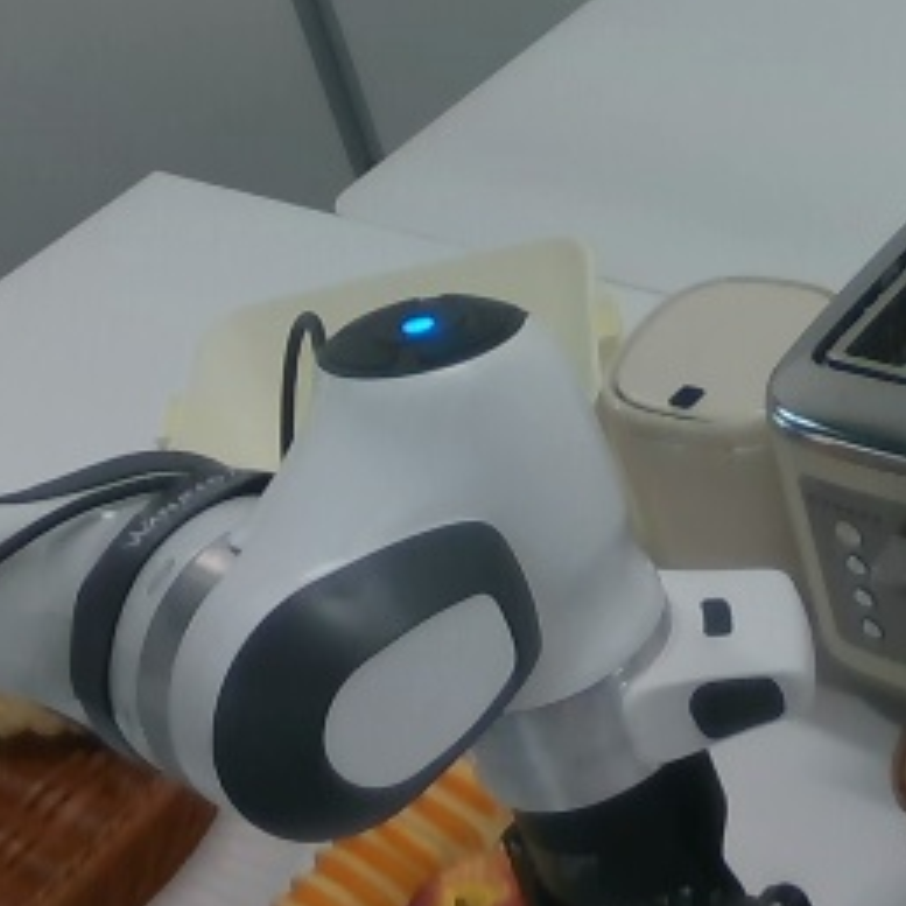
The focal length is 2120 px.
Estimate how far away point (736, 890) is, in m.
0.78
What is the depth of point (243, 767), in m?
0.63
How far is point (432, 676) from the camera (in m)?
0.65
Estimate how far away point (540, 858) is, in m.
0.77
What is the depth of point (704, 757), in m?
0.78
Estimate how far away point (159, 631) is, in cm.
65.3
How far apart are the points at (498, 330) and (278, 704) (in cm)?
13.5
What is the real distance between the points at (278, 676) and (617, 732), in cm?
14.3
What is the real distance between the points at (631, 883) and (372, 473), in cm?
20.1
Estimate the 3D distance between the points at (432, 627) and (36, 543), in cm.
14.7
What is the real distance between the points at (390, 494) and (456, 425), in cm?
3.0
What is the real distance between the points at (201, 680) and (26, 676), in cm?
10.0
